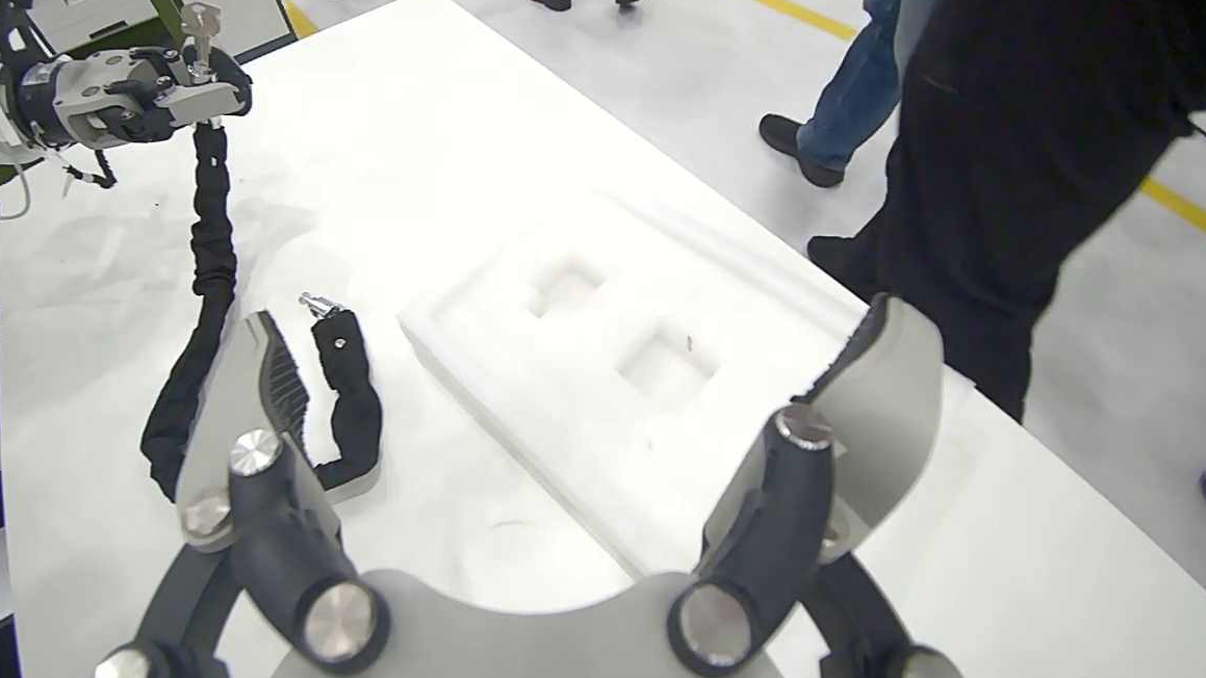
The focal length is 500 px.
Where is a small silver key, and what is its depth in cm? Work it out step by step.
Position in the image: (200, 21)
Endpoints: (200, 2), (200, 64)
Size in pixels = 64 − 2 = 62 px
Physical size ≈ 4.3 cm
Depth = focal length × physical size ÷ size in pixels = 500 × 4.3 ÷ 62 = 34.7 cm
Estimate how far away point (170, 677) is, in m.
0.06
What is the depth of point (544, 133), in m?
0.49
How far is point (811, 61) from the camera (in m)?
1.55
